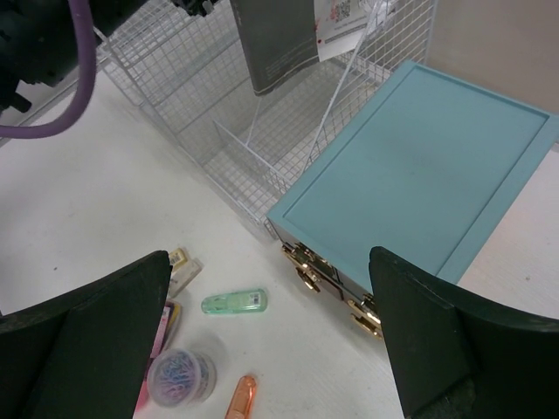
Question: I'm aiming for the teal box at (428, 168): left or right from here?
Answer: right

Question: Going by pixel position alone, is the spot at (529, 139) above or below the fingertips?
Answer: above

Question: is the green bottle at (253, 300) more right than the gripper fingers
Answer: nope

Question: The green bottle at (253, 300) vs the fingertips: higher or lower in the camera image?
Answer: lower

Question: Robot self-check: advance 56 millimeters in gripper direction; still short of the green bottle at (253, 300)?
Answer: yep

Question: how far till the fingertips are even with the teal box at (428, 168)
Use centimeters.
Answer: 14.7 centimeters

